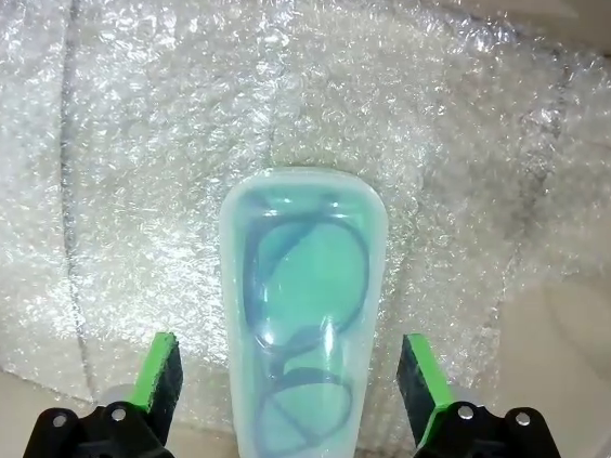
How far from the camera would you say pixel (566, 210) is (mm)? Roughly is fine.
Approximately 148 mm
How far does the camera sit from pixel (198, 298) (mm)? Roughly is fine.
Approximately 179 mm
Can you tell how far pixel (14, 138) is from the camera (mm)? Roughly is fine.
Approximately 153 mm
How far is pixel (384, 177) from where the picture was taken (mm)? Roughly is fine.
Approximately 157 mm
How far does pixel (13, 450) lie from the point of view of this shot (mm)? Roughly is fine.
Approximately 156 mm
